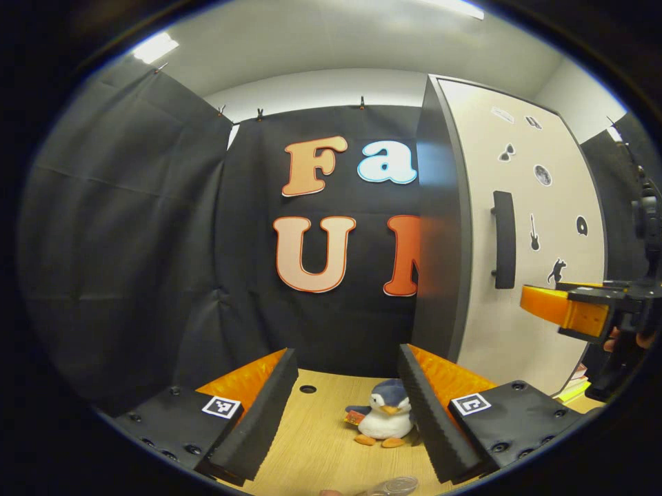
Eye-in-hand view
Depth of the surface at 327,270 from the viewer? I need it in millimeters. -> Depth: 780 millimeters.
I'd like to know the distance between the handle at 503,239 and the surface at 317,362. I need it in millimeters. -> ~808 millimeters
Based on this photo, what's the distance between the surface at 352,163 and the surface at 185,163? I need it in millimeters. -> That's roughly 686 millimeters.
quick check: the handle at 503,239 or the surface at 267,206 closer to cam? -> Looks like the handle at 503,239.
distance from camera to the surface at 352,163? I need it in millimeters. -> I'd say 817 millimeters.
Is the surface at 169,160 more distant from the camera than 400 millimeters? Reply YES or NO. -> YES.
